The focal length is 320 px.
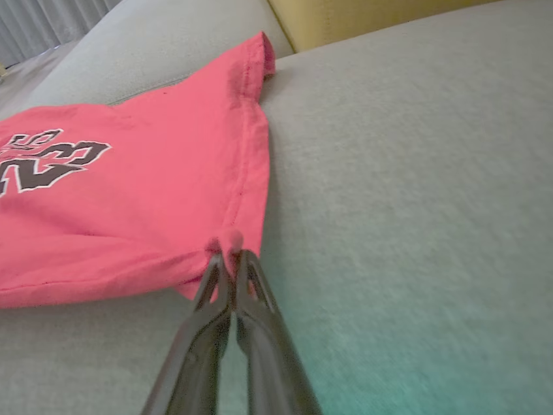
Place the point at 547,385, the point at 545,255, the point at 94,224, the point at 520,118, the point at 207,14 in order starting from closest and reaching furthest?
the point at 547,385 < the point at 545,255 < the point at 94,224 < the point at 520,118 < the point at 207,14

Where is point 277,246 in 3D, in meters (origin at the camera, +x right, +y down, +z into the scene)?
(0.000, 0.019, 0.156)

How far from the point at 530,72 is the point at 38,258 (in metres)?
0.31

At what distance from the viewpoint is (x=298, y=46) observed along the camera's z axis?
0.56 m

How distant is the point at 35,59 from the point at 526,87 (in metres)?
4.05

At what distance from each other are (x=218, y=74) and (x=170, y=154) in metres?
0.09

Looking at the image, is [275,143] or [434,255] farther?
[275,143]

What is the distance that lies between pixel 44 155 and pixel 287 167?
19.5 centimetres

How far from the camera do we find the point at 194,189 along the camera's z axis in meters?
0.18

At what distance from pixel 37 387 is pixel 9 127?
289mm

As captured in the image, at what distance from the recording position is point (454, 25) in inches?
12.32

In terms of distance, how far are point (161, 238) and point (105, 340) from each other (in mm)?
55

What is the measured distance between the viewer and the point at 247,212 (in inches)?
5.92

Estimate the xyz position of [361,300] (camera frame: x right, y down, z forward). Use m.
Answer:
(0.034, 0.038, 0.132)

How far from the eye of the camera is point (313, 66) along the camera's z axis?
30.3cm

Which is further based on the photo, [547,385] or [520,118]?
[520,118]

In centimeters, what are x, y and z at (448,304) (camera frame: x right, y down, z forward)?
(6.4, 3.7, 12.6)

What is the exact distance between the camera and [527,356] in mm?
111

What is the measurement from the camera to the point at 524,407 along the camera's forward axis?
102mm

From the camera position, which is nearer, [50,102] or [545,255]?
[545,255]

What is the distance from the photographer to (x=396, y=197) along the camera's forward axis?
16.5 centimetres

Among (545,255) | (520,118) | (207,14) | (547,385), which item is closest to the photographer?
(547,385)

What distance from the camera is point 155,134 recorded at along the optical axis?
238 millimetres
